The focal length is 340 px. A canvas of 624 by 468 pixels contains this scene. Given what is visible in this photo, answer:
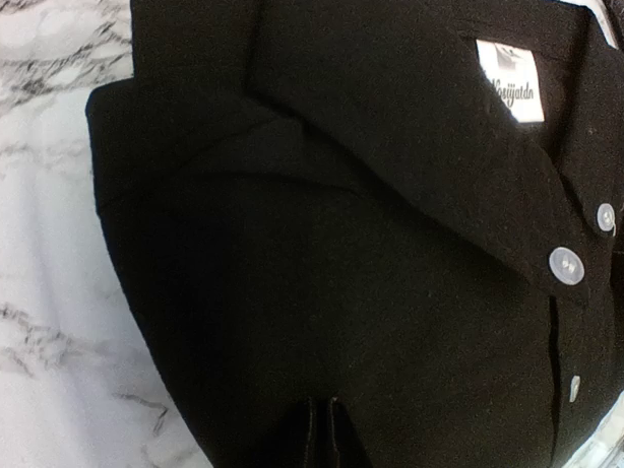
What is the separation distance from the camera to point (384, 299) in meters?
0.079

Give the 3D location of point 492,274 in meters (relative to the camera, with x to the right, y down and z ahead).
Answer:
(0.050, 0.011, 0.086)

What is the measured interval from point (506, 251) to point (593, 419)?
0.407 ft

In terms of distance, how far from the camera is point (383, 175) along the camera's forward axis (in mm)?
76

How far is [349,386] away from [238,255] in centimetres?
4.2

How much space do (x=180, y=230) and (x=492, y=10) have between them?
118 mm

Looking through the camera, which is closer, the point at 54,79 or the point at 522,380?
the point at 54,79

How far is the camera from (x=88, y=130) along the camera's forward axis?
7.4 centimetres

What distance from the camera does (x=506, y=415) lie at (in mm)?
94

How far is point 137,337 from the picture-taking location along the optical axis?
0.081 m

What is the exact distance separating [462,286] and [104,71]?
0.372 ft

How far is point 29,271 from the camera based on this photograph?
0.070 m

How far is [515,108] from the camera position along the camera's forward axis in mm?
90

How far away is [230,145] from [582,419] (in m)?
0.180

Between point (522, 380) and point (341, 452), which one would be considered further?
point (522, 380)

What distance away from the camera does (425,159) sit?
7.6 cm

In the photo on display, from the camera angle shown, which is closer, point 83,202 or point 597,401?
point 83,202

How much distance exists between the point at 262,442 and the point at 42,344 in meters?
0.067

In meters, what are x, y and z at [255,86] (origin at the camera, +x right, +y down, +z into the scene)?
(-0.013, -0.035, 0.075)

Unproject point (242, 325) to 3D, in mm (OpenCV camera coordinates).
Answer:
(-15, 20, 73)

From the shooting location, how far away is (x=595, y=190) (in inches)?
3.86
